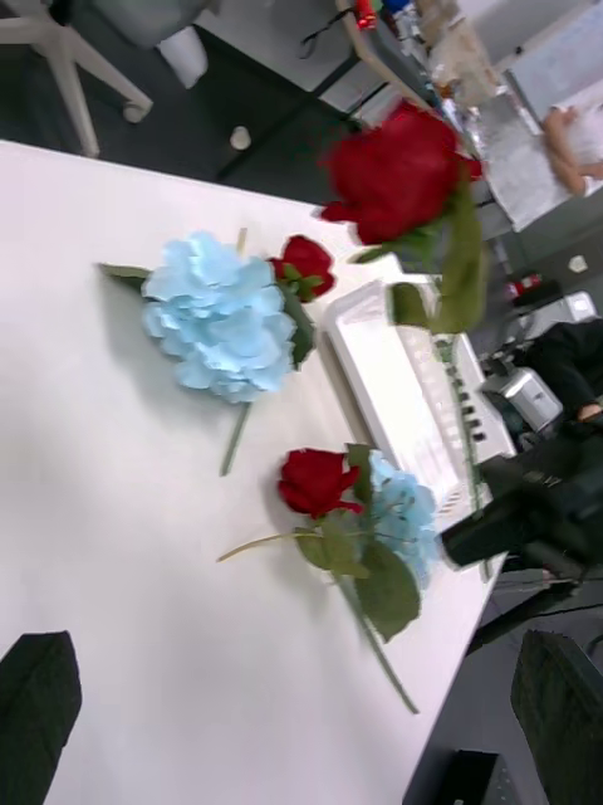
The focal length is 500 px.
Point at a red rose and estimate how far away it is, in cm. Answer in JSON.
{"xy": [310, 267], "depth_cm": 61.7}
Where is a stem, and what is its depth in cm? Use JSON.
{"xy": [226, 466], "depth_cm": 47.9}
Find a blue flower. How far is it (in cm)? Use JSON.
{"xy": [222, 322], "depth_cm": 42.9}
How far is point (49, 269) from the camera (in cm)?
40.3
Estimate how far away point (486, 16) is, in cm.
274.5
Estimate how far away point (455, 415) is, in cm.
86.7
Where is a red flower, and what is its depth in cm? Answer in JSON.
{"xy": [317, 484], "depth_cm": 50.0}
